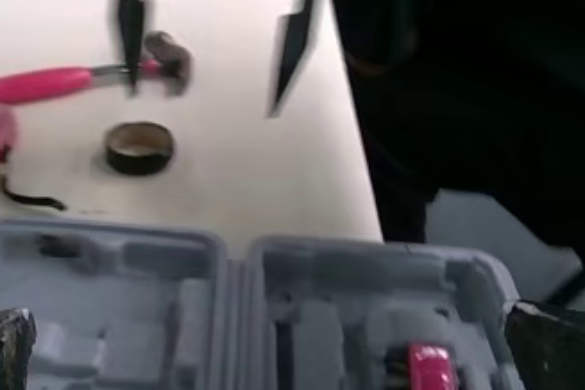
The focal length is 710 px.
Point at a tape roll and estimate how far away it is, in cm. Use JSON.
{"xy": [138, 147], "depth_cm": 41.0}
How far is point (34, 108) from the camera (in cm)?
44.7
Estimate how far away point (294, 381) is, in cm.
26.5
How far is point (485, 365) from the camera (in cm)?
27.4
